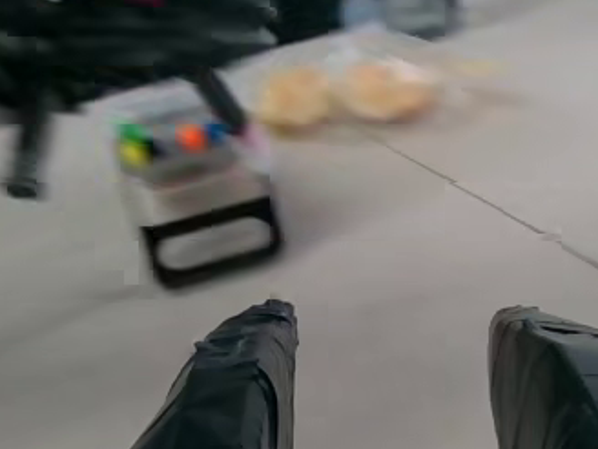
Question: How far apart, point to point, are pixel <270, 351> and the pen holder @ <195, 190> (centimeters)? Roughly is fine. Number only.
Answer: 31

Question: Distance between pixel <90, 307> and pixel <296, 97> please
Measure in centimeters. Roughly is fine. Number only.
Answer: 24

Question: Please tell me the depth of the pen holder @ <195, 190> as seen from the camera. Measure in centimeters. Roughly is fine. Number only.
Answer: 38

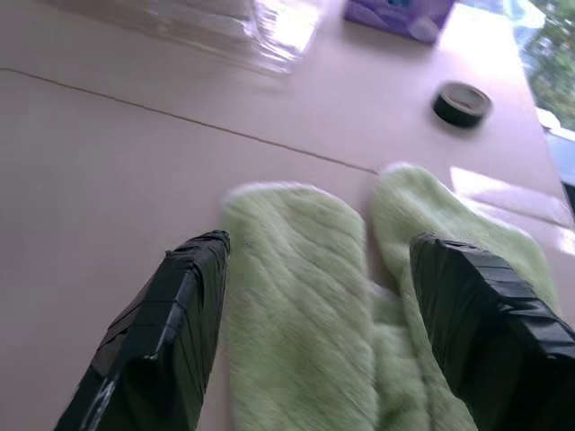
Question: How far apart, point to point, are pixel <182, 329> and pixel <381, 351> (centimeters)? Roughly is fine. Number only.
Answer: 12

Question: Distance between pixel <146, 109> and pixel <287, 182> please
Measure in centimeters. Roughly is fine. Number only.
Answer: 12

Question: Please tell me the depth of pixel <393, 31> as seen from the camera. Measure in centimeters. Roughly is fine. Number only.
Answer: 38

